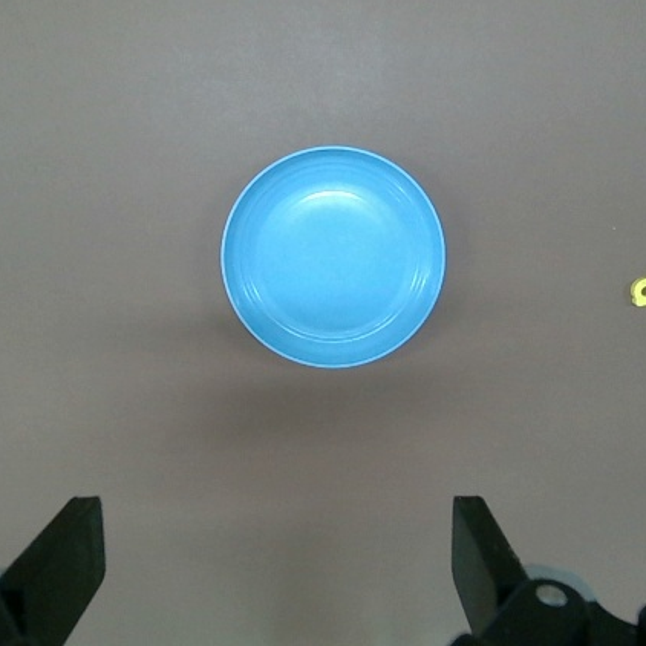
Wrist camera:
Prompt: Looking at the image, is the blue plate at (334,241) situated on the gripper's left or right? Reply in plain English.
Response: Right, as far as I can tell.

Prompt: How far does the hand need to go straight ahead to be even with the blue plate at (334,241)? Roughly is fine. Reply in plain English.
Response: Roughly 0.38 metres ahead of the tips.

Prompt: In the gripper frame, how far must I translate up or down so I'm aligned with the blue plate at (334,241)? Roughly is fine. Reply in plain English.
Response: The blue plate at (334,241) is 0.07 metres up.

